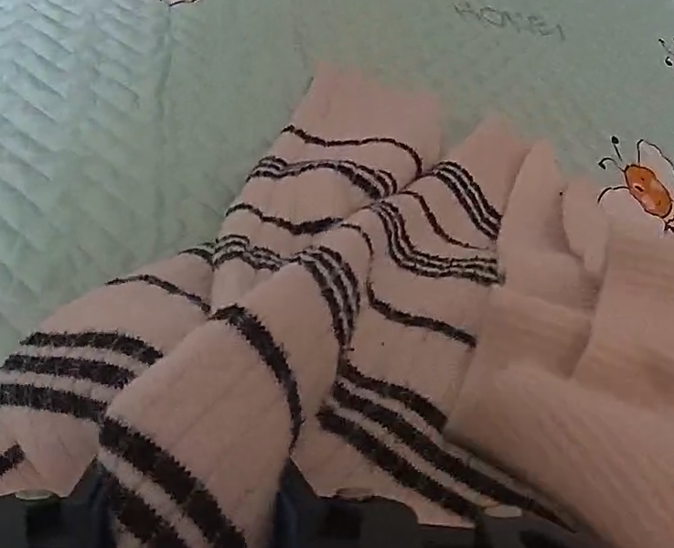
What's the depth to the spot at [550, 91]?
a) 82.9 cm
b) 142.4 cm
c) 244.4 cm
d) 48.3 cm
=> d
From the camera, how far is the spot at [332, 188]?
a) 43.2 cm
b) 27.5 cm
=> b
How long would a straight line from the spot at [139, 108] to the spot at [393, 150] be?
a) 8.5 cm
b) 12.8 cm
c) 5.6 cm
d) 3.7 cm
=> b
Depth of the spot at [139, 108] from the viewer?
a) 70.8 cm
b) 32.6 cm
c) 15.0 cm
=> b
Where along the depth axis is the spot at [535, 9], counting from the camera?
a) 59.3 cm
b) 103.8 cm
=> a
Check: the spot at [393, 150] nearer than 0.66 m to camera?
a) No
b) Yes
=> b
